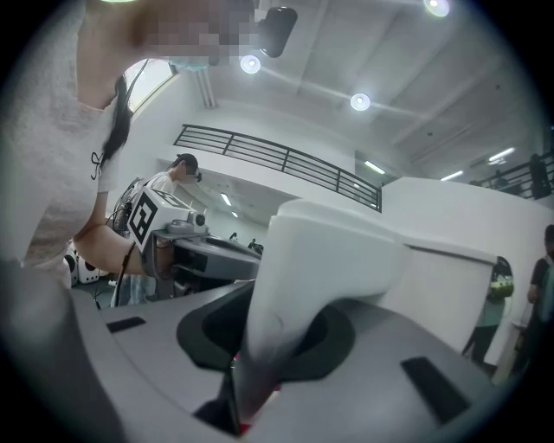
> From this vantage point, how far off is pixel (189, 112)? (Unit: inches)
93.1 in
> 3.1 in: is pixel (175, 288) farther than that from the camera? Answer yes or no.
Yes
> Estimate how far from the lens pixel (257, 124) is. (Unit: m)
2.739 m
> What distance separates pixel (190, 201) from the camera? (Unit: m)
4.029 m
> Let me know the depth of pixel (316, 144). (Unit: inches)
112.3 in
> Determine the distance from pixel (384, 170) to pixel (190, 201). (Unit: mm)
6521 mm
